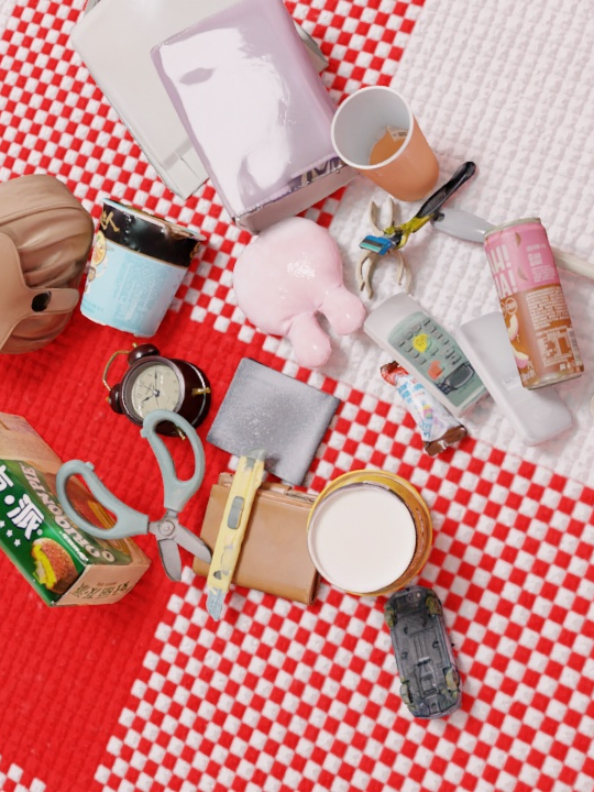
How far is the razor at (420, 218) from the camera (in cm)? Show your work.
Edges: (362, 249), (476, 164)
Real span parallel to the image plane ~ 13.8 cm
Apparent span = sqrt((476 - 362)**2 + (249 - 164)**2) = 142 px
Focal length ~ 1010 px
Depth = focal length * real span / apparent span = 1010 * 13.8 / 142 = 98.2 cm
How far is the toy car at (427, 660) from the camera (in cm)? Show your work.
Edges: (409, 585), (437, 718)
Real span parallel to the image plane ~ 12.5 cm
Apparent span = sqrt((437 - 409)**2 + (718 - 585)**2) = 136 px
Depth = focal length * real span / apparent span = 1010 * 12.5 / 136 = 92.8 cm
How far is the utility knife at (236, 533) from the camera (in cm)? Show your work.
Edges: (256, 451), (209, 613)
Real span parallel to the image plane ~ 16.4 cm
Apparent span = sqrt((256 - 209)**2 + (613 - 451)**2) = 169 px
Depth = focal length * real span / apparent span = 1010 * 16.4 / 169 = 98.0 cm
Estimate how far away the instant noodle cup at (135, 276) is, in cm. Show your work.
Edges: (154, 215), (112, 327)
Real span parallel to the image plane ~ 12.4 cm
Apparent span = sqrt((154 - 112)**2 + (327 - 215)**2) = 120 px
Depth = focal length * real span / apparent span = 1010 * 12.4 / 120 = 104.4 cm
